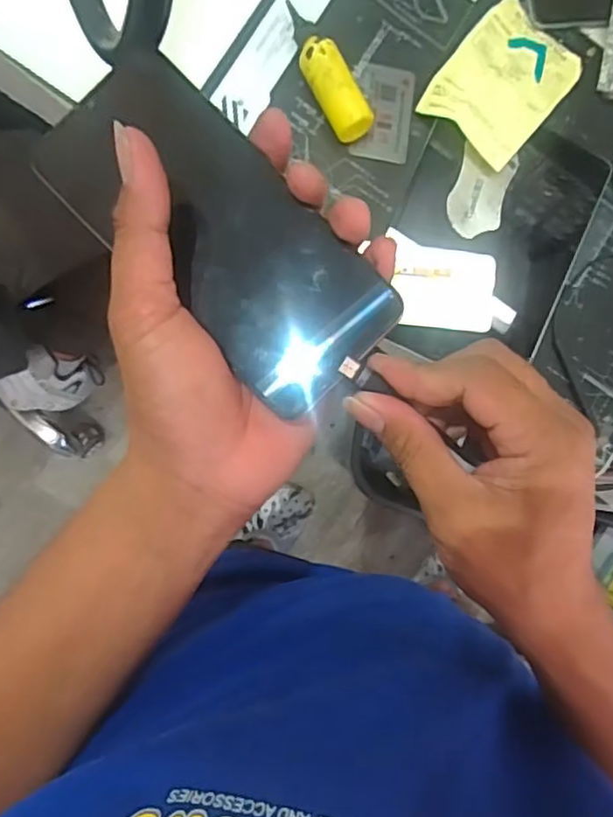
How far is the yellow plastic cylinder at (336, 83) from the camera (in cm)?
54.7
